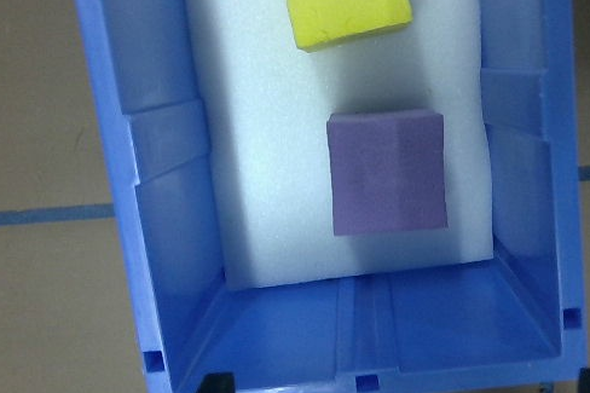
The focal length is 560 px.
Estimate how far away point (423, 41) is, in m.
0.287
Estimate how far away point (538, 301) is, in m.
0.264
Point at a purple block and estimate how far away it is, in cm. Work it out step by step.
Pixel: (388, 189)
Edge pixels: (331, 176), (444, 169)
Size in pixels = √((444 - 331)² + (176 - 169)²) = 113 px
Physical size ≈ 5.3 cm
Distance from the camera = focal length · physical size / size in pixels = 560 · 5.3 / 113 = 26.3 cm
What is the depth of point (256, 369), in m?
0.259
